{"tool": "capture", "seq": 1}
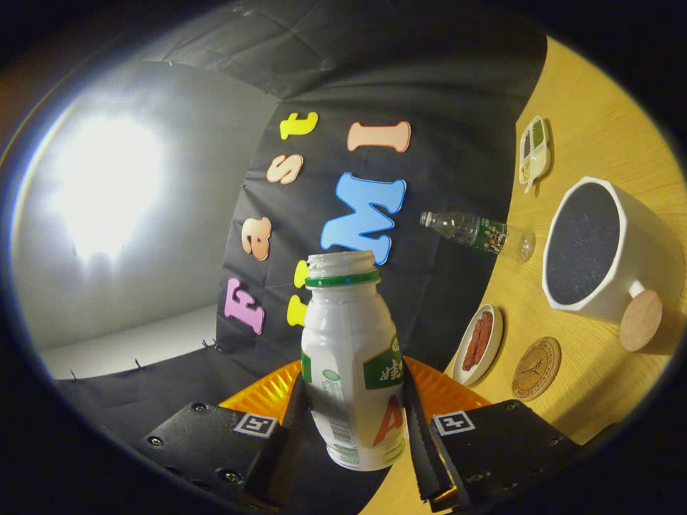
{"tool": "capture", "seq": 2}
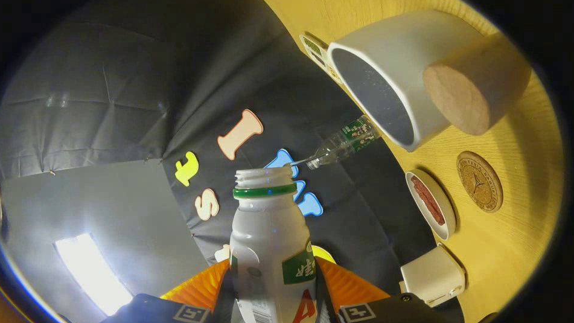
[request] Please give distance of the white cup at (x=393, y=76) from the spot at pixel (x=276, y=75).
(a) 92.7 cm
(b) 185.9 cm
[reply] a
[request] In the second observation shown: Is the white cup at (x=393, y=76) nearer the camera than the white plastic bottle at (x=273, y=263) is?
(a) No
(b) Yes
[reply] b
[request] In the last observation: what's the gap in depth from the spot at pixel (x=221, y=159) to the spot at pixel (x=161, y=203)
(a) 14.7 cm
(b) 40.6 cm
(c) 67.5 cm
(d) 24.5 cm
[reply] d
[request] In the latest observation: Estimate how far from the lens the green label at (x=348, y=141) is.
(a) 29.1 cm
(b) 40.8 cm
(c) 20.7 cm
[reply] b
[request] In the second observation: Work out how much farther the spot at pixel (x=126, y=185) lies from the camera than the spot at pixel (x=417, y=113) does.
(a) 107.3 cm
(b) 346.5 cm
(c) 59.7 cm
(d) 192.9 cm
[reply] a
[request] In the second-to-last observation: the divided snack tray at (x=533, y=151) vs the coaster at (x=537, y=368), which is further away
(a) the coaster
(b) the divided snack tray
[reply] b
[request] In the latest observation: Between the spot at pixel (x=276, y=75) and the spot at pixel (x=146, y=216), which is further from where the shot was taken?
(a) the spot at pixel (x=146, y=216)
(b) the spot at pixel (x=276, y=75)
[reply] a
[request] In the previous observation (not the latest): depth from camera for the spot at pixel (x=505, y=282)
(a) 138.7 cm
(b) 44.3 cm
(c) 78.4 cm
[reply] b
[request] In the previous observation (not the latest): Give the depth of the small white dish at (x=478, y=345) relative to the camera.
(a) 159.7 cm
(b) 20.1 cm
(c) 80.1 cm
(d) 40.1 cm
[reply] d
